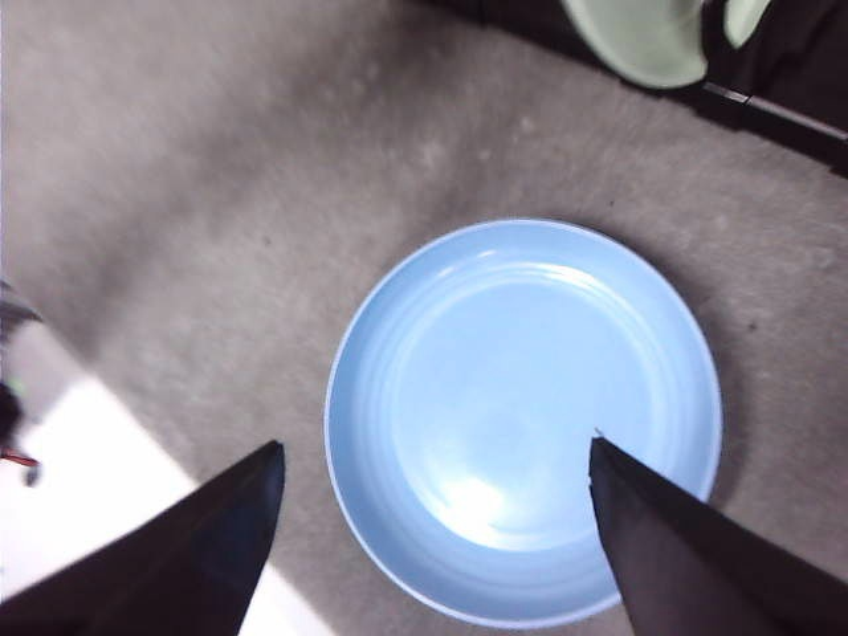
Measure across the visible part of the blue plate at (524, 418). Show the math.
Actual size ≈ 19.8 cm
Opposite edges: (385, 573), (650, 267)
Size in the image = √((650 - 385)² + (573 - 267)²) = 405 px
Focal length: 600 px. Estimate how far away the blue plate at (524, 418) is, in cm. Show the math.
Depth = focal length · actual size / size in the image = 600 · 19.8 / 405 = 29.3 cm
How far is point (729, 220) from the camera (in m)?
0.304
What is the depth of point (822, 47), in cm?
29.7
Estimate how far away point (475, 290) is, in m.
0.334
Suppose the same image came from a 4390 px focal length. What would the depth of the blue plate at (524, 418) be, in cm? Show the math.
Depth = focal length · actual size / size in the image = 4390 · 19.8 / 405 = 214.6 cm
